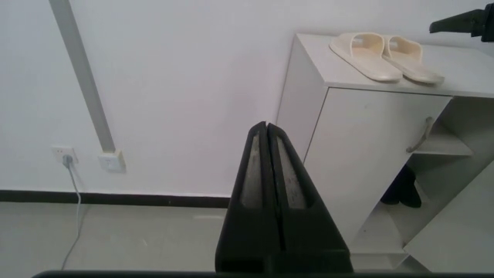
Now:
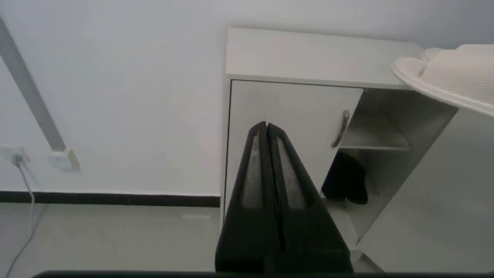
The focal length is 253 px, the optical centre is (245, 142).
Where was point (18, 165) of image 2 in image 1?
[68, 166]
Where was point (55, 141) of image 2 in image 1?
[107, 143]
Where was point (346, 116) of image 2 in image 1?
[429, 123]
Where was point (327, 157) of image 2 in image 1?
[399, 162]
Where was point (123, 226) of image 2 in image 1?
[167, 227]
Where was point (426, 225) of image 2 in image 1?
[489, 231]
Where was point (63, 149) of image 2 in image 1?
[114, 151]
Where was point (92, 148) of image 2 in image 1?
[142, 150]
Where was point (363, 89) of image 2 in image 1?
[451, 97]
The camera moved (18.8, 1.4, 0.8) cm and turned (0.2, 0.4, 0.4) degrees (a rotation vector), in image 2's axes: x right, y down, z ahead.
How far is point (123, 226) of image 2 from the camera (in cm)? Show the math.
Same point in image 1: (167, 227)
Lens distortion: small
Corrected for the turn = (167, 227) rotated by (-0.2, -0.4, -0.4) degrees = (166, 229)
Parallax in x = 166 − 123 = 43 px
Pixels from centre = 166 − 245 = -79 px
Depth = (focal length × move right − pixels from centre × move ahead) / parallax = (253 × 18.8 − (-79) × 0.8) / 43 = (4756.4 − (-63.2)) / 43 = 4819.6 / 43 = 112.1 cm
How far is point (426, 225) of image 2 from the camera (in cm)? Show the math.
Same point in image 1: (489, 231)
Lens distortion: small
Corrected for the turn = (489, 231) rotated by (-0.2, -0.4, -0.4) degrees = (487, 230)
Parallax in x = 487 − 426 = 61 px
Pixels from centre = 487 − 245 = 242 px
Depth = (focal length × move right − pixels from centre × move ahead) / parallax = (253 × 18.8 − 242 × 0.8) / 61 = (4756.4 − 193.6) / 61 = 4562.8 / 61 = 74.8 cm
